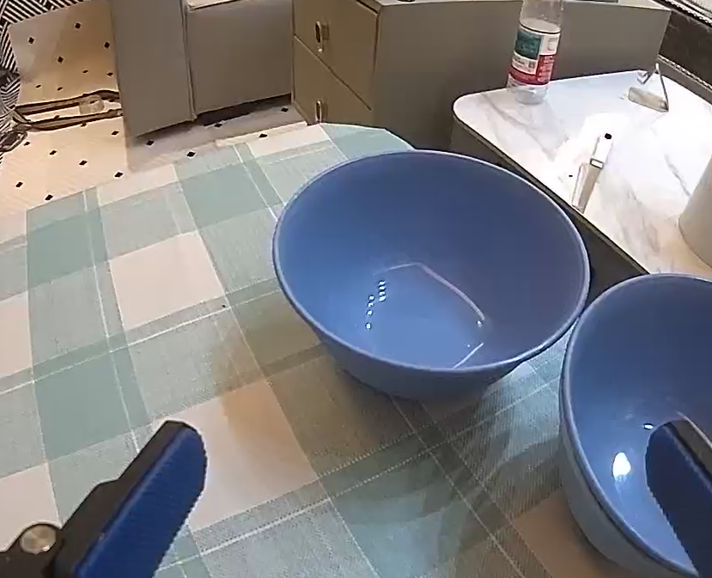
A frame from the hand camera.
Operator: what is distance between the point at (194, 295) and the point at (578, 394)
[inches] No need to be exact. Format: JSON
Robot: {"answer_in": 10}
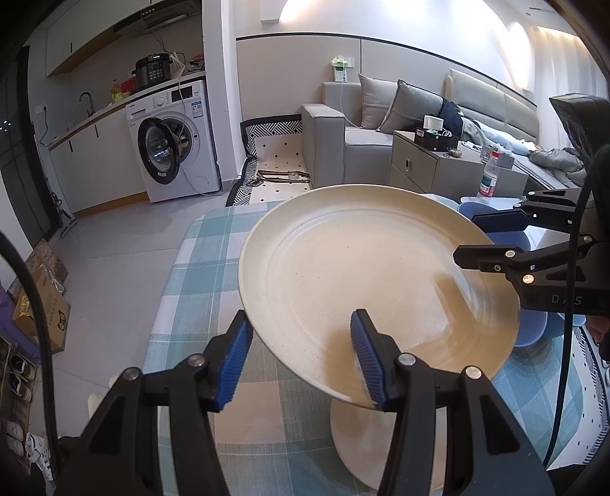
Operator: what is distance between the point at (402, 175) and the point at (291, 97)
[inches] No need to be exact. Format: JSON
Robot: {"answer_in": 49}
